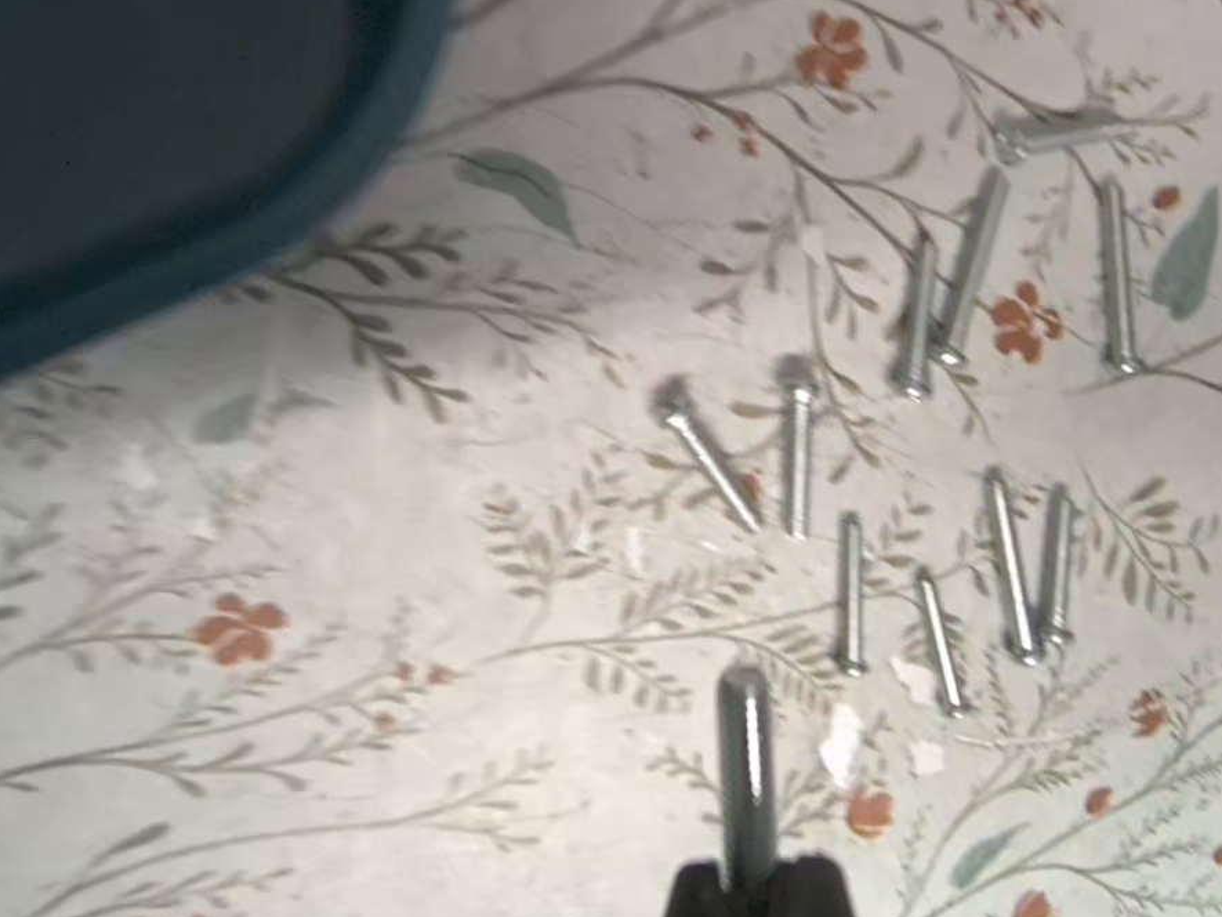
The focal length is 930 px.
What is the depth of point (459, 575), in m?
0.18
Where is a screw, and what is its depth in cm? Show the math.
Pixel: (667, 402)
Endpoints: (663, 391), (750, 533)
Size in the image = sqrt((750 - 663)^2 + (533 - 391)^2) = 167 px
Real size ≈ 3.4 cm
Depth = focal length * real size / size in the image = 930 * 3.4 / 167 = 18.9 cm
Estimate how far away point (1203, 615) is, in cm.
23.8
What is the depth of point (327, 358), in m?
0.17
